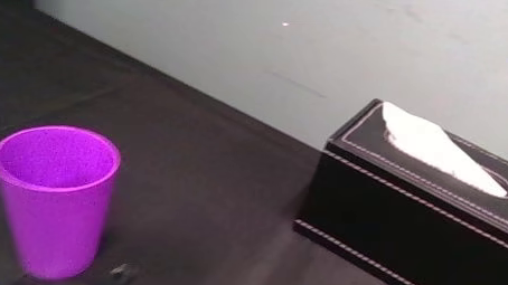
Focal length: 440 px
approx. length of the purple cup seen at <56, 170>: 9 cm
the purple cup seen at <56, 170> grasp width: 6 cm
the purple cup seen at <56, 170> depth value: 29 cm
